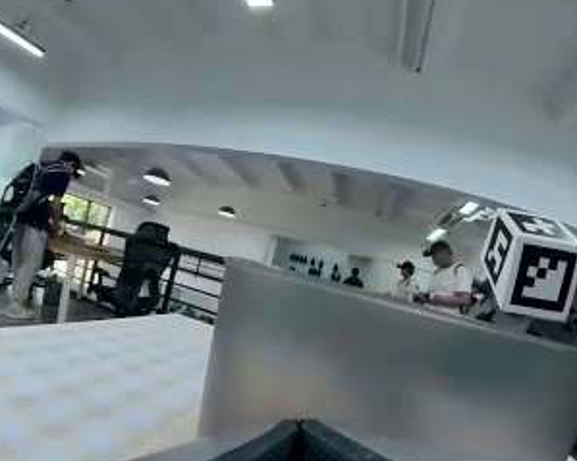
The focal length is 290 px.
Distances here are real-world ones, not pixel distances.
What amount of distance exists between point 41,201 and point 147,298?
1.354 m

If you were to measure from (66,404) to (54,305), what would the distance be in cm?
374.4

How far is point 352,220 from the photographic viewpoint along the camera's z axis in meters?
5.774

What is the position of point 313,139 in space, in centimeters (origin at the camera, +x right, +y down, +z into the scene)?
(30.3, -112.0, 358.3)

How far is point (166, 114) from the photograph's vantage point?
13.715ft

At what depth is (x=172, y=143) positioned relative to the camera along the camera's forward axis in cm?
407.6

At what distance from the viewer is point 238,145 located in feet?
12.510

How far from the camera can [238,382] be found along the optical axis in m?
0.139

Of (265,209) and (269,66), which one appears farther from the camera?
(265,209)

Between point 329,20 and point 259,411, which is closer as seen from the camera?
point 259,411

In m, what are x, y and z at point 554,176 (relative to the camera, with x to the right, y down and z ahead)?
(3.135, -0.771, 2.782)

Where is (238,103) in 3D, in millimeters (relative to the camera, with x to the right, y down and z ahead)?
(-675, -1745, 3901)

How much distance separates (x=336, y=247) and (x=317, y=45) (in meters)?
3.566

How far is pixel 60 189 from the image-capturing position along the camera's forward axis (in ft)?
7.693

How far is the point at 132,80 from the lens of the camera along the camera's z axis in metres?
4.464

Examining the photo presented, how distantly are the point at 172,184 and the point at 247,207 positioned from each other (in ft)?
6.387

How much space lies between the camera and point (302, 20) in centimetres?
334.7

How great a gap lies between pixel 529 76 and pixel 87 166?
27.751ft

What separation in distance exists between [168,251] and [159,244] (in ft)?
0.548

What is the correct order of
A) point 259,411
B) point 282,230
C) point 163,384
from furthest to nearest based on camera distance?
point 282,230 > point 163,384 > point 259,411

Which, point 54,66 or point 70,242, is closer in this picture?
point 70,242

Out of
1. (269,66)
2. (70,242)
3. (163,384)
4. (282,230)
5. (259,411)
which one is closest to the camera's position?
(259,411)

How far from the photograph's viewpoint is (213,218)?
253.39 inches
